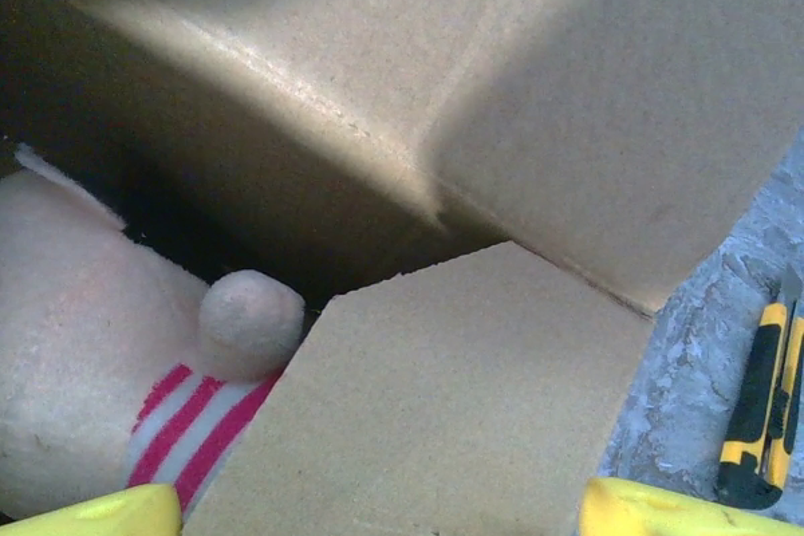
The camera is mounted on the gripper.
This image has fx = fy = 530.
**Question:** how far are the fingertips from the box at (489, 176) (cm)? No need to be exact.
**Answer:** 7 centimetres

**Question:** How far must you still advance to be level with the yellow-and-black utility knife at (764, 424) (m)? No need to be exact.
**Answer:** 0.18 metres

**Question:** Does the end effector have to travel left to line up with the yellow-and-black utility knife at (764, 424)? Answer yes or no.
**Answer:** no

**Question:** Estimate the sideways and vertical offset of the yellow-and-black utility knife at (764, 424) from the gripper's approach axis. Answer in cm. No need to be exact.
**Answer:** right 23 centimetres and down 12 centimetres

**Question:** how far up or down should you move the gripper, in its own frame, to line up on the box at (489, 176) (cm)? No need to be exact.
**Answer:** up 5 centimetres

